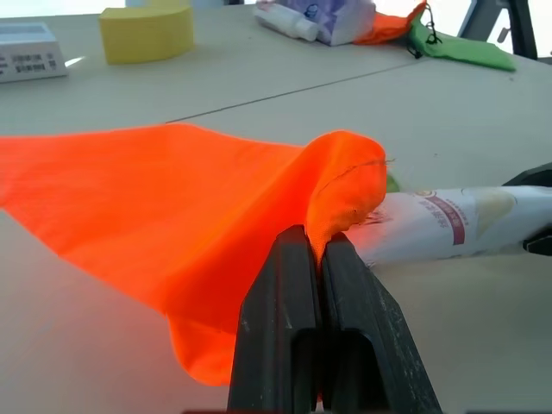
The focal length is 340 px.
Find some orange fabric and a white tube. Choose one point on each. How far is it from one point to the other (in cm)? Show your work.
Orange fabric: at (388, 28), depth ≈ 54.0 cm
White tube: at (435, 224), depth ≈ 14.0 cm
Difference across the image ≈ 32.3 cm
Depth difference = 54.0 − 14.0 = 40.0 cm
Total distance = √(difference across the image² + depth difference²) = √(32.3² + 40.0²) = 51.4 cm
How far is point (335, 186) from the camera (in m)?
0.092
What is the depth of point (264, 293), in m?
0.069
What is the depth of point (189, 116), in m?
0.307
